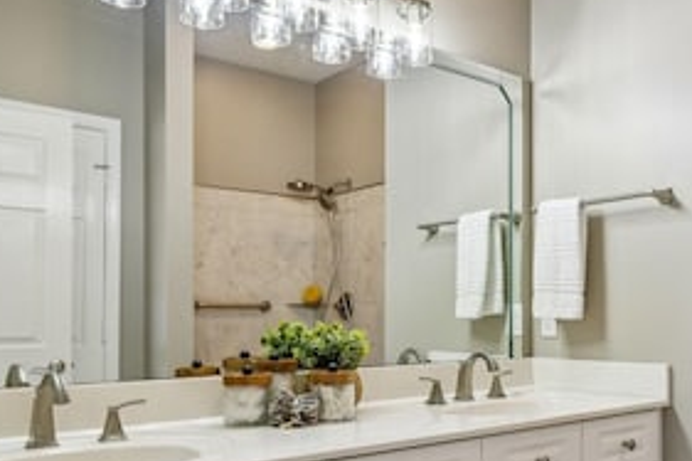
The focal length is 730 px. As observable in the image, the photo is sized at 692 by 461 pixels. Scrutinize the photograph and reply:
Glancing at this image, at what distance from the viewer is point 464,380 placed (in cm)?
209

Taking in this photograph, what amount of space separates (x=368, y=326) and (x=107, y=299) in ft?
2.22

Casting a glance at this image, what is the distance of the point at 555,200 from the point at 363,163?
2.04 ft

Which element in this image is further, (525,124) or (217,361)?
(525,124)

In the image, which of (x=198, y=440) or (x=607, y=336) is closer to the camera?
(x=198, y=440)

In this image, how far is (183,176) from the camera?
1.92m

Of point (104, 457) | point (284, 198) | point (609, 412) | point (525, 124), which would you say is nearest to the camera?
point (104, 457)

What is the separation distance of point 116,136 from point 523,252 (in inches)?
49.7

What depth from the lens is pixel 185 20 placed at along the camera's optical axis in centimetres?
197

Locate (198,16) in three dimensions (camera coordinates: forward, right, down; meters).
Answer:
(1.97, -0.33, -0.50)

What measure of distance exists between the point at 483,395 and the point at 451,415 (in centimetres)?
42

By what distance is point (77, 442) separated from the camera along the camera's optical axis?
5.13ft

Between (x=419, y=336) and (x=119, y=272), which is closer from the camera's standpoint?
(x=119, y=272)

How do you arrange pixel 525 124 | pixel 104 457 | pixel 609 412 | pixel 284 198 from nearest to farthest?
1. pixel 104 457
2. pixel 609 412
3. pixel 284 198
4. pixel 525 124

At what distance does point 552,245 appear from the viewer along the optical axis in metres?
2.23

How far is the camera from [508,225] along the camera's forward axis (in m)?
2.45

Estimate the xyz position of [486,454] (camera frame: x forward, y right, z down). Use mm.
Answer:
(1502, 301, 484)

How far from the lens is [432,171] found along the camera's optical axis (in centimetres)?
236

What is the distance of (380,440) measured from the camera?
137 centimetres

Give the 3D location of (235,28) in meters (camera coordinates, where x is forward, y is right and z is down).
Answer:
(2.05, -0.25, -0.50)

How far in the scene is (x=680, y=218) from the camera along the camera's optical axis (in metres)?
1.93

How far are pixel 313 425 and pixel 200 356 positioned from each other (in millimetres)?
352

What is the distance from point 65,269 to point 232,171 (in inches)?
18.1
